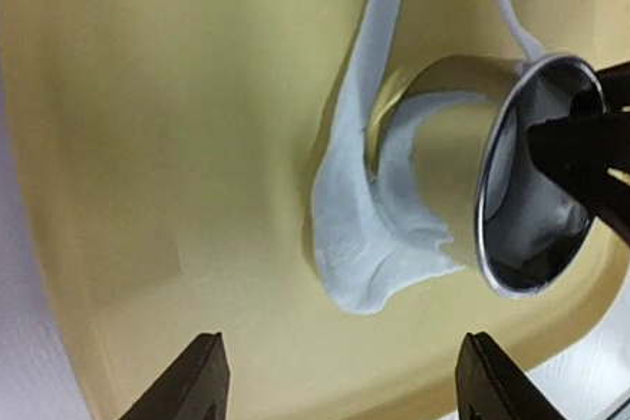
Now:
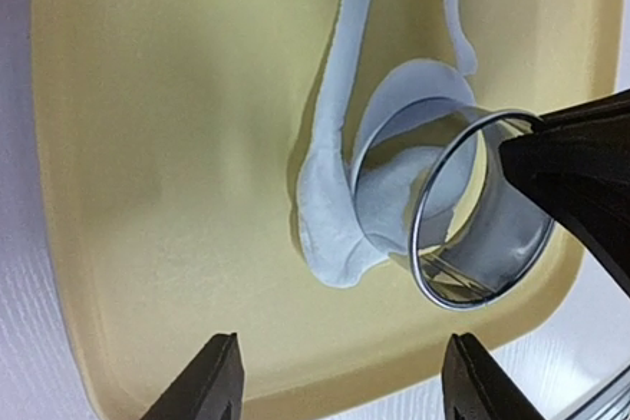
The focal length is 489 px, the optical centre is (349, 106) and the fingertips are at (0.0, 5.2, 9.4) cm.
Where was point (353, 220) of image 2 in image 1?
[379, 233]
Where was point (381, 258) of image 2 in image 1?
[408, 281]
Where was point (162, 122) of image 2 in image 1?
[161, 149]
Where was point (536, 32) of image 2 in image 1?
[584, 8]
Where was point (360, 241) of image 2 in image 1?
[386, 259]
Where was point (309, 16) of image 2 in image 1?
[331, 17]
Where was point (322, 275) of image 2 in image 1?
[340, 299]
